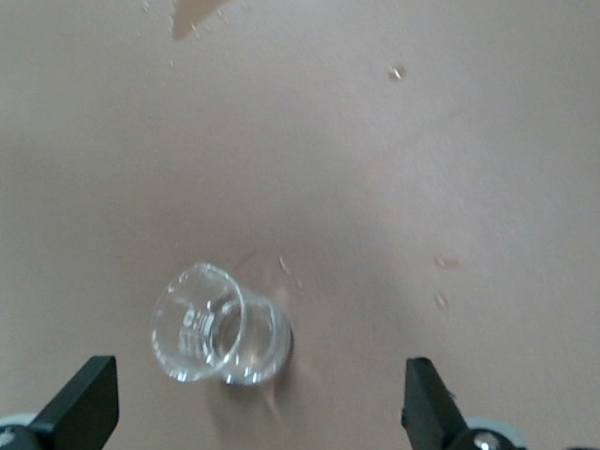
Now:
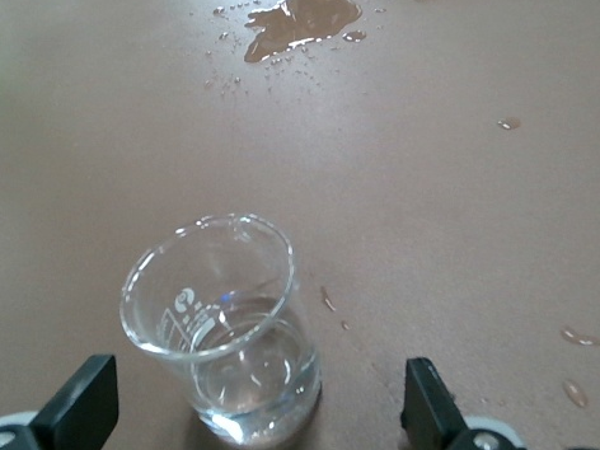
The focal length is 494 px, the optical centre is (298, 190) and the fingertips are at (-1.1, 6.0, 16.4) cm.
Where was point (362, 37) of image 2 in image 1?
out of view
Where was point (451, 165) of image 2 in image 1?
[356, 128]
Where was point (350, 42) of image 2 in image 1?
out of view
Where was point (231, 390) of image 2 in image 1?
[241, 356]
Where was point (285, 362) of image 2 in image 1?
[266, 323]
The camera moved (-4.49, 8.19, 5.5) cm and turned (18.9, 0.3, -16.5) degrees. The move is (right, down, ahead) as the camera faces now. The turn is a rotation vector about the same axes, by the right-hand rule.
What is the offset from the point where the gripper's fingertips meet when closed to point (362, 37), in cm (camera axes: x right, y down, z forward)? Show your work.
Match in image 1: out of view, so can't triangulate
Depth by eye: about 35.1 cm
Right of the camera = (x - centre x) * depth / focal length = (362 - 298) * 35.1 / 494 = 4.5 cm
Down from the camera = (y - centre y) * depth / focal length = (37 - 190) * 35.1 / 494 = -10.9 cm
From the fingertips = (right, down, depth) - fingertips = (4.5, -10.9, 35.1) - (-1.1, 6.0, 16.4) = (5.6, -16.9, 18.7) cm
If I closed now, would that point be between the fingertips? no
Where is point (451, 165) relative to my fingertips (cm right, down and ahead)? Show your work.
Match in image 1: (356, 128)
Lens distortion: small
Corrected for the turn = (356, 128) rotated by (-18.9, -0.3, 16.5) degrees = (346, 310)
Shift in y = 310 - 165 = 145 px
Pixels from centre = 310 - 190 = 120 px
Depth = (focal length * move down - pixels from centre * move ahead) / shift = (494 * 8.19 - 120 * 5.5) / 145 = (4045.86 - 660) / 145 = 3385.86 / 145 = 23.4 cm
Right of the camera = (x - centre x) * depth / focal length = (451 - 298) * 23.4 / 494 = 7.2 cm
Down from the camera = (y - centre y) * depth / focal length = (165 - 190) * 23.4 / 494 = -1.2 cm
From the fingertips = (right, down, depth) - fingertips = (7.2, -1.2, 23.4) - (-1.1, 6.0, 16.4) = (8.3, -7.2, 7.0) cm
If I closed now, would that point be between the fingertips? no
